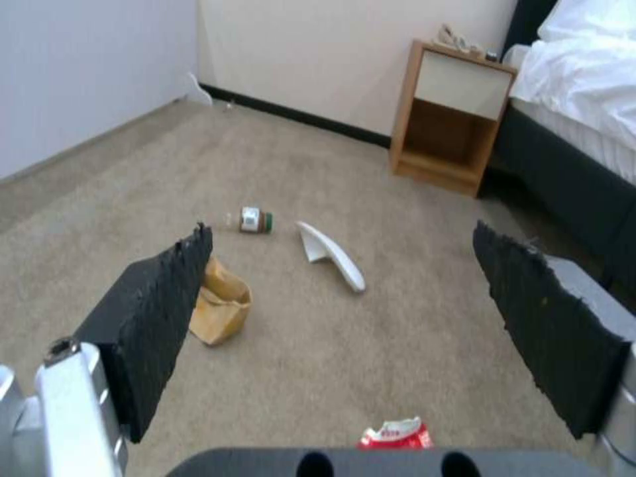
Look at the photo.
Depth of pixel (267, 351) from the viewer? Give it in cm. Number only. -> 65.8
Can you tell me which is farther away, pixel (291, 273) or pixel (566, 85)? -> pixel (566, 85)
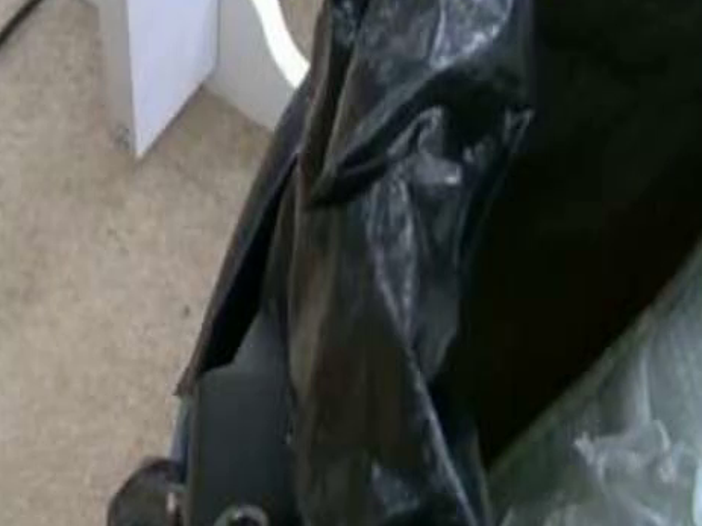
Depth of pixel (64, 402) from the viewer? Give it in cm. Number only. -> 50.0
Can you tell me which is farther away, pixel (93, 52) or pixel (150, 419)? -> pixel (93, 52)
